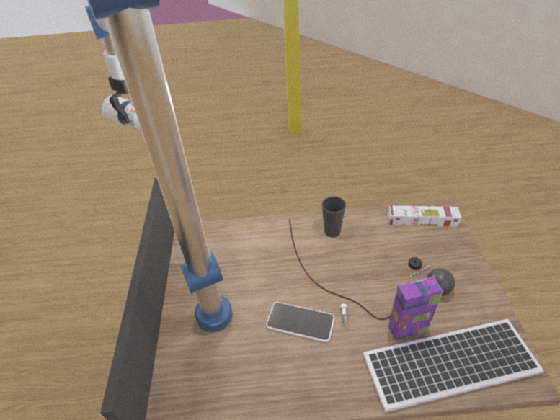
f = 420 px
Quick one: depth of the keyboard at (x=449, y=364)? Report lengths in inches. Digits only.
=> 35.5
The cup at (x=333, y=217) closer than 70in to the lens? Reply YES or NO.
=> YES.
How far into the scene is the gear at (x=414, y=263), counting from the camera? Report lengths in inches. Digits only.
=> 43.6
I want to know how far point (x=359, y=313) is from the camera. Report lengths in inches. Digits only.
=> 40.3
